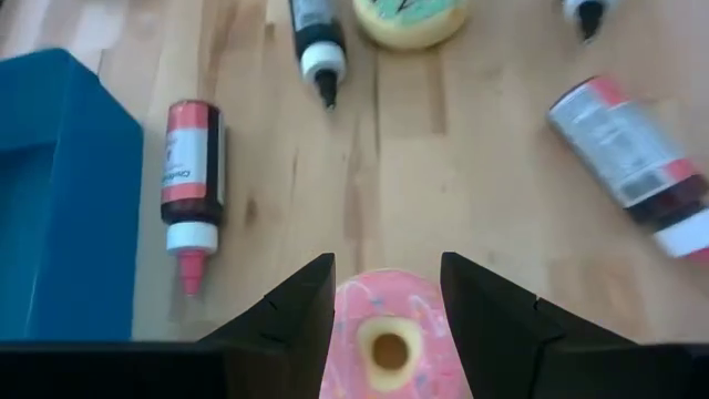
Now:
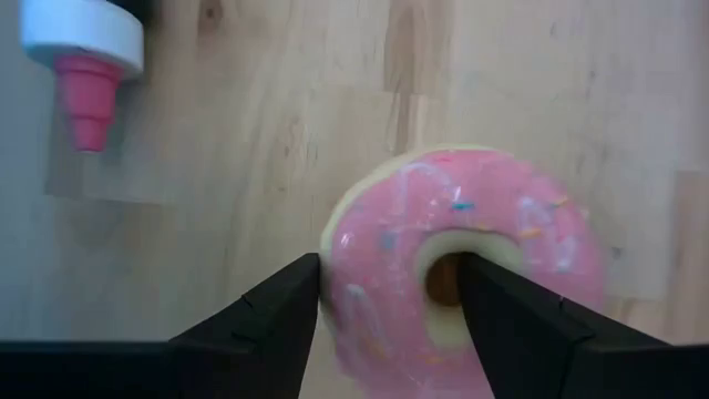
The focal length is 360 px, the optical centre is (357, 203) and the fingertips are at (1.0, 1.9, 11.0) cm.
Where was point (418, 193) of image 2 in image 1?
[353, 298]
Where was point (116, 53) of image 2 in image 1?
[203, 245]
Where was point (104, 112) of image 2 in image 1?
[196, 273]
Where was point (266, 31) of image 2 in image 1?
[279, 215]
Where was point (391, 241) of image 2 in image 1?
[340, 325]
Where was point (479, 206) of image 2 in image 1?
[386, 302]
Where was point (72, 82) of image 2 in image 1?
[183, 261]
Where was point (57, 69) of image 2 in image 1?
[178, 256]
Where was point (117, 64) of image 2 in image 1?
[203, 249]
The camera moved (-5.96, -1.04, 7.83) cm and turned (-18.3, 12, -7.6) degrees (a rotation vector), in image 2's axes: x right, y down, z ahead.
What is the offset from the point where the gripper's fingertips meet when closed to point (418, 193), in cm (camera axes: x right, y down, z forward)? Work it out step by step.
In image 1: (353, 298)
Lens distortion: small
Without the rotation = (353, 298) rotated by (18.3, -12, 7.6) degrees = (272, 175)
Shift in x = 272 - 418 = -146 px
Pixels from centre = 272 - 357 = -85 px
Depth = (focal length * move right - pixels from centre * move ahead) / shift = (360 * (-5.96) - (-85) * 7.83) / (-146) = (-2145.6 - (-665.55)) / (-146) = -1480.05 / (-146) = 10.1 cm
Right of the camera = (x - centre x) * depth / focal length = (418 - 357) * 10.1 / 360 = 1.7 cm
Down from the camera = (y - centre y) * depth / focal length = (193 - 203) * 10.1 / 360 = -0.3 cm
Offset = (right, down, depth) - fingertips = (1.7, -0.3, 10.1) - (1.0, 1.9, 11.0) = (0.7, -2.2, -0.9) cm
Would the fingertips close on that exact spot? no
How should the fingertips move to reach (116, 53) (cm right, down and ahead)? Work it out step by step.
In image 1: (203, 245)
Lens distortion: small
Without the rotation = (203, 245) rotated by (18.3, -12, 7.6) degrees = (101, 97)
Shift in y = 97 - 53 = 44 px
Pixels from centre = 97 - 203 = -106 px
Depth = (focal length * move down - pixels from centre * move ahead) / shift = (360 * (-1.04) - (-106) * 7.83) / 44 = (-374.4 - (-829.98)) / 44 = 455.58 / 44 = 10.4 cm
Right of the camera: about -7.1 cm
Down from the camera: about -4.4 cm
Offset = (right, down, depth) - fingertips = (-7.1, -4.4, 10.4) - (1.0, 1.9, 11.0) = (-8.1, -6.3, -0.6) cm
Would the fingertips close on that exact spot? no
